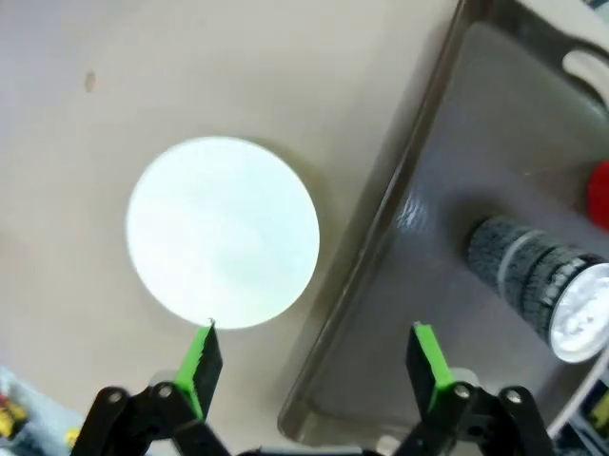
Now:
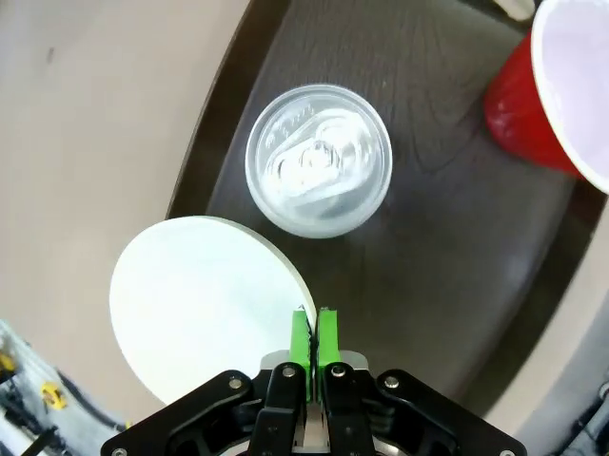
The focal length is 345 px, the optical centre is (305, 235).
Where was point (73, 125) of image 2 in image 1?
hidden
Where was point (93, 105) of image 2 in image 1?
hidden
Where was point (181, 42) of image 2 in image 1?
[319, 93]
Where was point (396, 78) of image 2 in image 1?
[536, 165]
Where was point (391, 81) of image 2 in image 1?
[532, 168]
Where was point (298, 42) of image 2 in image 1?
[459, 119]
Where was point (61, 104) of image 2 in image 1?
[122, 151]
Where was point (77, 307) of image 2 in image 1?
hidden
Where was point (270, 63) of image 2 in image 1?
[433, 139]
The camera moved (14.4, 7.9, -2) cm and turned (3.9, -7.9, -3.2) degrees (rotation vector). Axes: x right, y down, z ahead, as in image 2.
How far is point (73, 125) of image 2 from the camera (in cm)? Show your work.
In image 1: hidden, so can't triangulate
Estimated depth ≈ 26.6 cm
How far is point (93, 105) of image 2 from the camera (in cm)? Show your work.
In image 1: hidden, so can't triangulate
Estimated depth ≈ 25.8 cm
